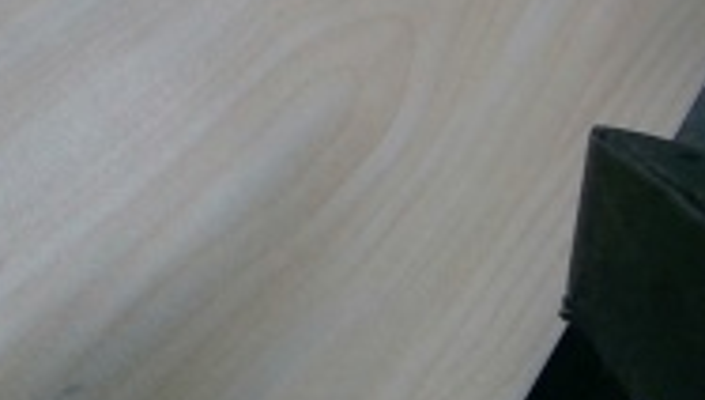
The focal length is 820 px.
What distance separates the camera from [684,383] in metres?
0.084

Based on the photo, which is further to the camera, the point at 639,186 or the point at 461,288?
the point at 461,288

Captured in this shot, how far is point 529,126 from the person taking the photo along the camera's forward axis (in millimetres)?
188

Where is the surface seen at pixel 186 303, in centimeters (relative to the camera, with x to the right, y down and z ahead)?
(-2.8, 1.8, 13.9)

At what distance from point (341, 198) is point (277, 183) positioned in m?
0.013

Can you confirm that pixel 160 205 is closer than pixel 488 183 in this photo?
Yes

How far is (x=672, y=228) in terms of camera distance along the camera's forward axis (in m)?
0.084

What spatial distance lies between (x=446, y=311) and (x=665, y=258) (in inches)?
2.98

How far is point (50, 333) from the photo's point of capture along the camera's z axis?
12.7 cm

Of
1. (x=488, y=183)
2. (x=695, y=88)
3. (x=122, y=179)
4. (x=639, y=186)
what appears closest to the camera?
(x=639, y=186)

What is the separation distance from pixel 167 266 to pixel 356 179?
0.141 feet

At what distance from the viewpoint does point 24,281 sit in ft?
0.423

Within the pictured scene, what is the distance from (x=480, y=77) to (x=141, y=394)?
104 mm

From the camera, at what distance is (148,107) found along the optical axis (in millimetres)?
152

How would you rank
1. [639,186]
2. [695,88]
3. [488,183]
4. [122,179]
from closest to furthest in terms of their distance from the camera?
[639,186] → [122,179] → [488,183] → [695,88]

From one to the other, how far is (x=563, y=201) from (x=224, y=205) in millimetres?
74

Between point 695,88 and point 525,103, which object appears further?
point 695,88

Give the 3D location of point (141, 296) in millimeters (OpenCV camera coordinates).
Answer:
(-36, 16, 136)

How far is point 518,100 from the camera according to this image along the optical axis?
190 mm

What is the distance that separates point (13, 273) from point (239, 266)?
0.128ft

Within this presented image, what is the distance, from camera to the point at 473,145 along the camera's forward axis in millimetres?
179

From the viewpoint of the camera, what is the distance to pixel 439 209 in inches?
6.62

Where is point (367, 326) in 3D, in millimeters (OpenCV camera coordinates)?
(2, 22, 151)
